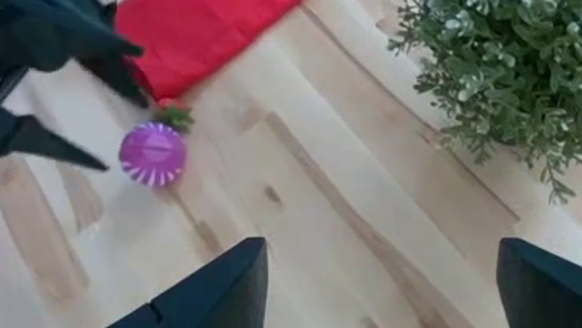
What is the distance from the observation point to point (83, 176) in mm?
501

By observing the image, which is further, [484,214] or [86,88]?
[86,88]

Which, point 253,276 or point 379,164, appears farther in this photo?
point 379,164

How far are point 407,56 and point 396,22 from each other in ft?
0.135

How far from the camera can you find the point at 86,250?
1.541ft

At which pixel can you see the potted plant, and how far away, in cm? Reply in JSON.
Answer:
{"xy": [559, 34], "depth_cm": 25.5}

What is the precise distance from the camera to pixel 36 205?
50.0 cm

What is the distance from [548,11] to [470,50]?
0.054 meters

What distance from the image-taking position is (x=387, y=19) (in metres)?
0.495

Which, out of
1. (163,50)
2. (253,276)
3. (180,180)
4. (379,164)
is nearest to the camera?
(253,276)

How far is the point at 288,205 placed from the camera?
44.3cm

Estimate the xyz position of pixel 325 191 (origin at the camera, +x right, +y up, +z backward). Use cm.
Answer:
(3.2, -2.4, -44.1)

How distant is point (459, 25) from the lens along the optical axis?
264mm

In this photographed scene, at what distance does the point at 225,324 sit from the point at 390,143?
0.384 m

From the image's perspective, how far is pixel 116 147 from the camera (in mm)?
506

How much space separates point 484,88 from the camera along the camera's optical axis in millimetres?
264

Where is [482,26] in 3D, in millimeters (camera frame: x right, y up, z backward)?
(110, 78, -277)

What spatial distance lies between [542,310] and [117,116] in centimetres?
49.1
